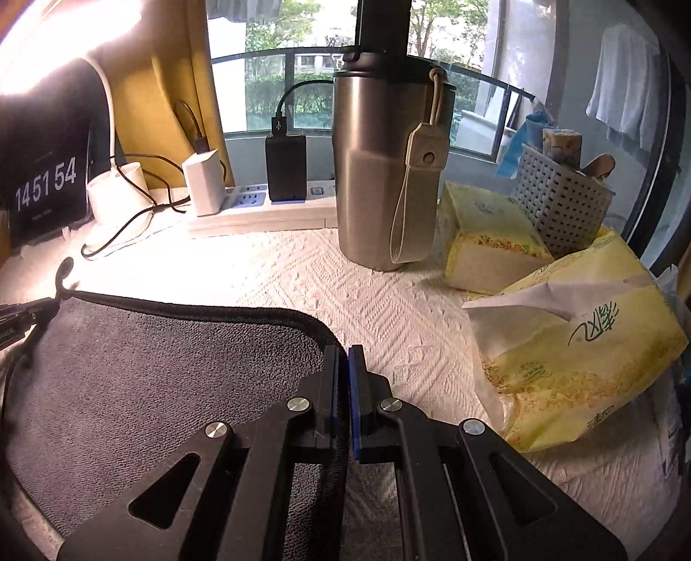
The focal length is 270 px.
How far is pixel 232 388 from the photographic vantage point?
135 millimetres

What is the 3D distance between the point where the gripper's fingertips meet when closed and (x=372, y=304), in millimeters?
72

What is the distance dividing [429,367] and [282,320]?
100 millimetres

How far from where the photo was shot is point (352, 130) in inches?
6.19

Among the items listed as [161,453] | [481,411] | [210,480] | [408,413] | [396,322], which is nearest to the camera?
[210,480]

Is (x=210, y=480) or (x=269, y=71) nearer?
(x=210, y=480)

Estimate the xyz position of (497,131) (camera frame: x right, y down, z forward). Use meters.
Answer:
(1.166, -1.133, 1.515)

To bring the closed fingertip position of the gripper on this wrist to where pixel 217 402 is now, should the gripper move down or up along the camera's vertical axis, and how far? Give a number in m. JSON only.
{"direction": "down", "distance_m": 0.031}

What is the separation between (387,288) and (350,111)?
0.441 ft

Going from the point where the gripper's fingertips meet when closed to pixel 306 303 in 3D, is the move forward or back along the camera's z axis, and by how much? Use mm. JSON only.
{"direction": "forward", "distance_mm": 63}

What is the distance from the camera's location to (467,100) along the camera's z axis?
1.618m

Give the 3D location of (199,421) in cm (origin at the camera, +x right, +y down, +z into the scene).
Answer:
(-7.8, 7.7, 11.6)

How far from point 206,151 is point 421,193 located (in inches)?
8.22

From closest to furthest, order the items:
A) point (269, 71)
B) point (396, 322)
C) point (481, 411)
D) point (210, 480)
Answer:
point (210, 480), point (481, 411), point (396, 322), point (269, 71)

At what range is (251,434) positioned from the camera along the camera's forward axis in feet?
0.221

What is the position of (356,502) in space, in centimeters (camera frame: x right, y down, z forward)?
(0.7, 10.6, 9.6)

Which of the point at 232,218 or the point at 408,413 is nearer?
the point at 408,413

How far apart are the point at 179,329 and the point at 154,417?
67mm

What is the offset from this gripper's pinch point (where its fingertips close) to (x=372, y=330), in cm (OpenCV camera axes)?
(2.0, -0.4, 4.8)

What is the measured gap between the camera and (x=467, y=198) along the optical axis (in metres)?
0.224

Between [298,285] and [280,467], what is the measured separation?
161 millimetres

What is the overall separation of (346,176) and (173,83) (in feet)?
0.794

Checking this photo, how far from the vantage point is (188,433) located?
0.360 feet

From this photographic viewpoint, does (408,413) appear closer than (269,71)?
Yes

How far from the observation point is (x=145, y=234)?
0.819 ft

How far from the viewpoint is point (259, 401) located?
130 mm

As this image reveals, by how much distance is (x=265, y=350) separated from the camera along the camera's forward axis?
0.509ft
